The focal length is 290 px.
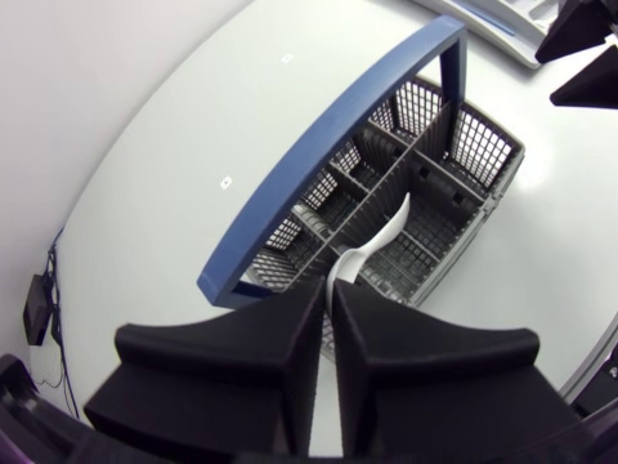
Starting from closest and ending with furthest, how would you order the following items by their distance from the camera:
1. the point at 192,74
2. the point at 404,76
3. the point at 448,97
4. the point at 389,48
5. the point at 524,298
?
the point at 404,76, the point at 448,97, the point at 524,298, the point at 389,48, the point at 192,74

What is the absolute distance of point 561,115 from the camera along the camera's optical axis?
254mm

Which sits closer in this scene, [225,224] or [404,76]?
[404,76]

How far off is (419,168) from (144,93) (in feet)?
2.10

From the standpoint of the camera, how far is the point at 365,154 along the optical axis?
0.970ft

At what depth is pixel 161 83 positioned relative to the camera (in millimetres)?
562

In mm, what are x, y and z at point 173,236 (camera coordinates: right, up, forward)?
(-216, -10, 429)

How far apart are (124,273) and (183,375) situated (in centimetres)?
53.2

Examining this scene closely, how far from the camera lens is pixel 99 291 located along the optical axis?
1.598 ft

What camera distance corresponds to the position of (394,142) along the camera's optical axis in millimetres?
229

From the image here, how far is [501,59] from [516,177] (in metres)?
0.19

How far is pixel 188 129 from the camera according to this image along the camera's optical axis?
0.47 meters

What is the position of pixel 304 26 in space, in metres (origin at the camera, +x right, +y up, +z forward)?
(-0.014, 0.370, 0.434)

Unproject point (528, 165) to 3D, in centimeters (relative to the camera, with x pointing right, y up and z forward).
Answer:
(25.8, 7.4, 26.6)

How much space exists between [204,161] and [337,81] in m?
0.24

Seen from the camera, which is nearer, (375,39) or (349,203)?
(349,203)

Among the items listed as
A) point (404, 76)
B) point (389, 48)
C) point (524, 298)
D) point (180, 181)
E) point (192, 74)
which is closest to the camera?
point (404, 76)

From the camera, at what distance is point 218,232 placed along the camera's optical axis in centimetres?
39.7

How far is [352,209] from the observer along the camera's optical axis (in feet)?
1.07

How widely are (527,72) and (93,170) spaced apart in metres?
0.92

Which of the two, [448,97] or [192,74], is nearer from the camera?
[448,97]

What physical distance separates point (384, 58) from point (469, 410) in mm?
139

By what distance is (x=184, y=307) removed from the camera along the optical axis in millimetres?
395
